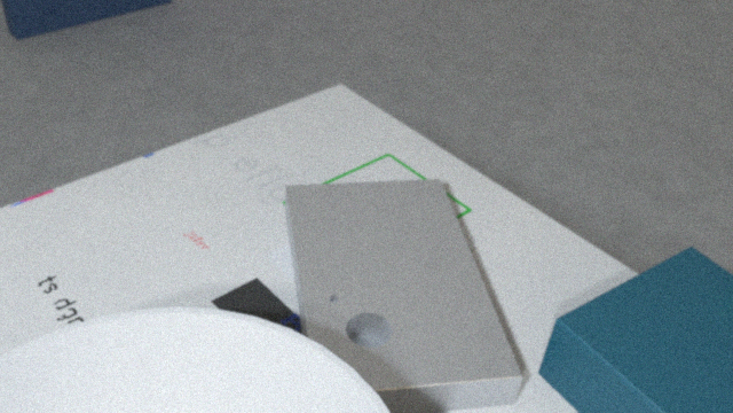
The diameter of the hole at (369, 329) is 2.2 cm.
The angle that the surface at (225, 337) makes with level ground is 78°.
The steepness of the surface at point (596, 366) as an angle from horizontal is 90°.
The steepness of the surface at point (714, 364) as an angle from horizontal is 0°.
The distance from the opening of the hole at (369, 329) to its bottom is 1.6 cm.
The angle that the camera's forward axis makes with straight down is 52°.
